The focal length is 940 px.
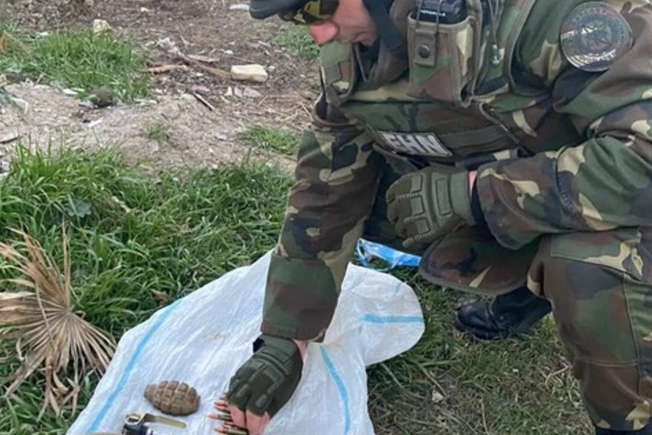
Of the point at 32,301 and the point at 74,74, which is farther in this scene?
the point at 74,74

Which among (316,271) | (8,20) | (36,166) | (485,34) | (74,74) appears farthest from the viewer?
(8,20)

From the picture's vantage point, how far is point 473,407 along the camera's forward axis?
270 cm

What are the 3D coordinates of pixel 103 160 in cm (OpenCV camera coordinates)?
(-77, -20, 333)

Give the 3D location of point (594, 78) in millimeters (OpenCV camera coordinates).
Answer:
(561, -292, 1934)

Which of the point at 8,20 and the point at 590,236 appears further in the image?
the point at 8,20

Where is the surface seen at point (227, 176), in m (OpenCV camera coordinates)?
(-0.36, -0.15, 3.52)

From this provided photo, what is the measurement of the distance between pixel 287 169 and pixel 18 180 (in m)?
1.04

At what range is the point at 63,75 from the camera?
168 inches

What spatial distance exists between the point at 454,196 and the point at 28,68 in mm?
2783

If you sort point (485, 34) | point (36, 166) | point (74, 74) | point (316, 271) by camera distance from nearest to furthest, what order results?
point (485, 34) → point (316, 271) → point (36, 166) → point (74, 74)

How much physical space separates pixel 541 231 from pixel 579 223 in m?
0.09

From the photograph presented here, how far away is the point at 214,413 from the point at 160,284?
593 millimetres

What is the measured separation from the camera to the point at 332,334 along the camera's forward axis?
9.16 ft

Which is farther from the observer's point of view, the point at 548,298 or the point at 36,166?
the point at 36,166

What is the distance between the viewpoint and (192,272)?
311 centimetres

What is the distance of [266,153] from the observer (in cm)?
390

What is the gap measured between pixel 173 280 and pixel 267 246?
377 millimetres

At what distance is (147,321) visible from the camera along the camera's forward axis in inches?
109

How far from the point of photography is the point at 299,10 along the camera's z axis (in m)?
1.99

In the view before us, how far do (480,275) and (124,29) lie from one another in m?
3.65

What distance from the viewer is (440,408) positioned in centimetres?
270

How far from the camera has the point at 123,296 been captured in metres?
2.91
